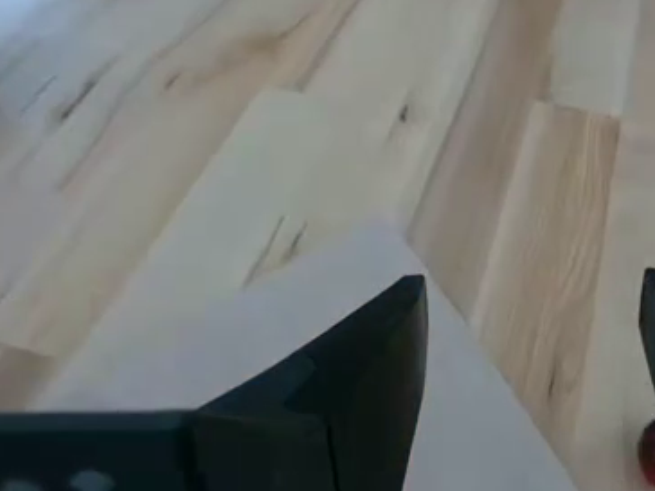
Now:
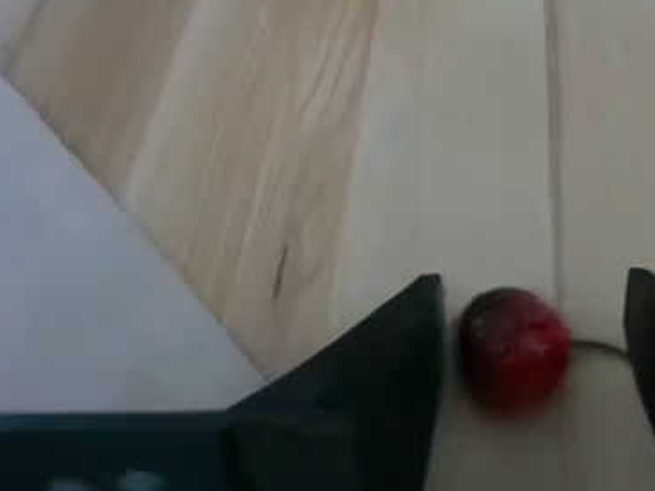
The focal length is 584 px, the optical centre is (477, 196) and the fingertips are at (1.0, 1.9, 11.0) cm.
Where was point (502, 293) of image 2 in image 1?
out of view
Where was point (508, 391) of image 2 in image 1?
out of view
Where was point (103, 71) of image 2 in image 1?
[455, 247]
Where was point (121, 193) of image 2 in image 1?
[469, 321]
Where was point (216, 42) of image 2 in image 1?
[515, 234]
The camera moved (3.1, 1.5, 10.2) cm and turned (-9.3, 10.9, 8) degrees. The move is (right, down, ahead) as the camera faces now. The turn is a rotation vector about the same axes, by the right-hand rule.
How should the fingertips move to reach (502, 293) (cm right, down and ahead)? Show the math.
Match in image 1: out of view, so can't triangulate
Estimated depth ≈ 10.1 cm
Right of the camera = (x - centre x) * depth / focal length = (502 - 477) * 10.1 / 584 = 0.4 cm
Down from the camera = (y - centre y) * depth / focal length = (293 - 196) * 10.1 / 584 = 1.7 cm
From the fingertips = (right, down, depth) - fingertips = (0.4, 1.7, 10.1) - (1.0, 1.9, 11.0) = (-0.6, -0.2, -0.9) cm
Between the fingers? yes
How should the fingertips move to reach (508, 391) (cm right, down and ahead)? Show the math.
Match in image 1: out of view, so can't triangulate
Estimated depth ≈ 9.5 cm
Right of the camera = (x - centre x) * depth / focal length = (508 - 477) * 9.5 / 584 = 0.5 cm
Down from the camera = (y - centre y) * depth / focal length = (391 - 196) * 9.5 / 584 = 3.2 cm
From the fingertips = (right, down, depth) - fingertips = (0.5, 3.2, 9.5) - (1.0, 1.9, 11.0) = (-0.5, 1.3, -1.5) cm
Between the fingers? yes
